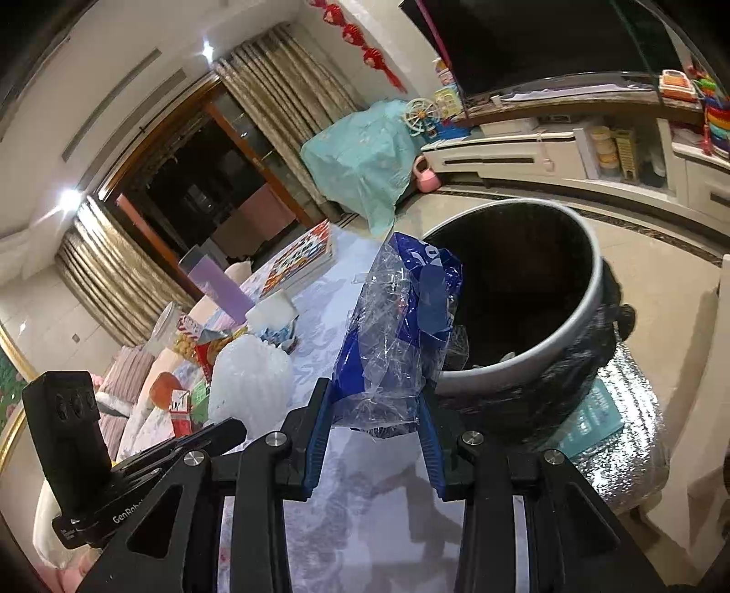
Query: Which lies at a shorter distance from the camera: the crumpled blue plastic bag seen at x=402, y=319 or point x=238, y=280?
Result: The crumpled blue plastic bag seen at x=402, y=319.
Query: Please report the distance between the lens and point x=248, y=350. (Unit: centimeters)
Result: 18.2 cm.
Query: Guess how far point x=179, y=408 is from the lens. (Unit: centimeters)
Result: 32.2 cm.
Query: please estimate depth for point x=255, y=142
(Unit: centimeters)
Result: 224.7 cm.
